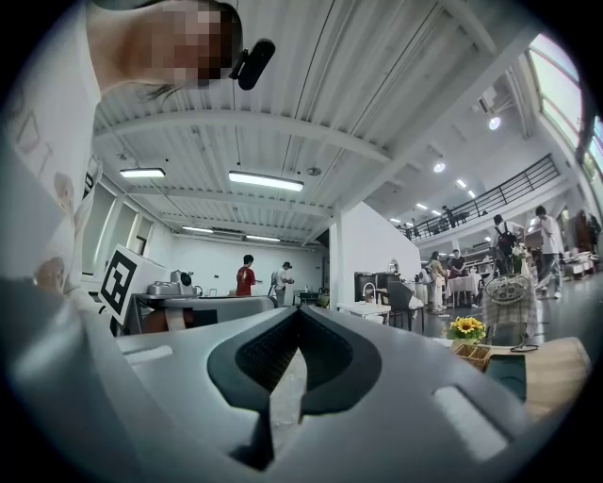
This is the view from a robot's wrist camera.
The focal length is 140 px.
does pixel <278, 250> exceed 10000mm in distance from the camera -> no
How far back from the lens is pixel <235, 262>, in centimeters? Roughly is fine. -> around 517cm
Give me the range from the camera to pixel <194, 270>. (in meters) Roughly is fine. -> around 4.83m
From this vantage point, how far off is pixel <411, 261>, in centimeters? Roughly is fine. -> around 401cm
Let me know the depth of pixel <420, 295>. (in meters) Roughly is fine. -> around 3.33m
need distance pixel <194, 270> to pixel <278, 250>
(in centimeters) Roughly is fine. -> around 348cm
